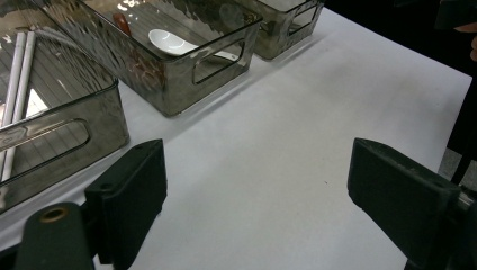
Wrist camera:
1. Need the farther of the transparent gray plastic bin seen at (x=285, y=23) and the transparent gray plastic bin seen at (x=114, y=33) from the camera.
the transparent gray plastic bin seen at (x=285, y=23)
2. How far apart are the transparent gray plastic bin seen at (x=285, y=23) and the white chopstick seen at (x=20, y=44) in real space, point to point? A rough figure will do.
34 cm
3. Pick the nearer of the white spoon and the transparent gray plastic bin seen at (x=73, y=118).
the transparent gray plastic bin
